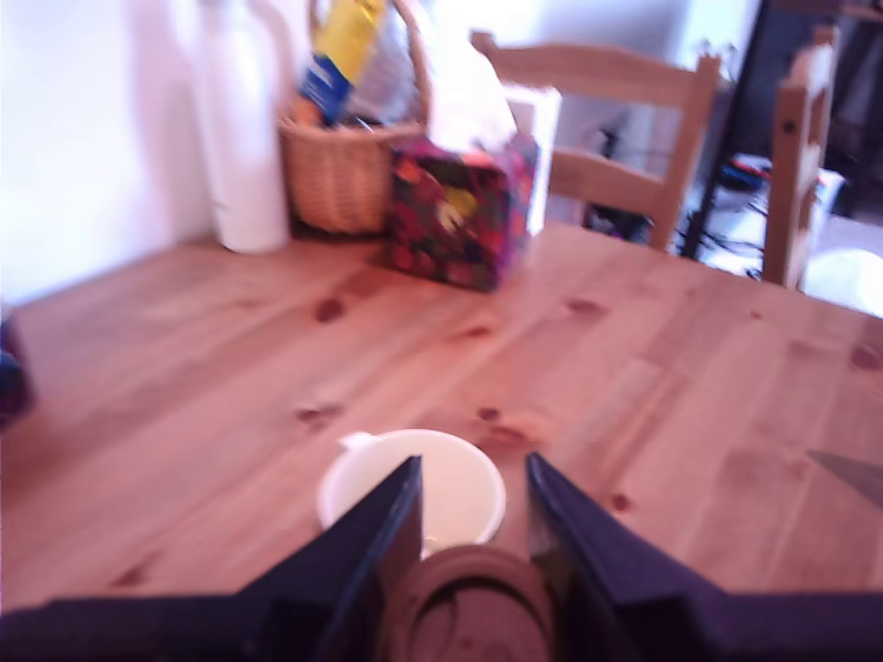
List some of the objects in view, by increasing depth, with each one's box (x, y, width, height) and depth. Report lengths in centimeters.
1. white mug: [317, 429, 189, 127], 31.0 cm
2. floral tissue box: [389, 134, 149, 157], 56.7 cm
3. yellow and blue package: [295, 0, 91, 126], 56.7 cm
4. white bottle: [195, 0, 95, 252], 57.8 cm
5. wooden chair: [762, 26, 77, 261], 61.4 cm
6. wicker basket: [280, 0, 150, 234], 62.1 cm
7. wooden chair: [472, 33, 248, 217], 77.7 cm

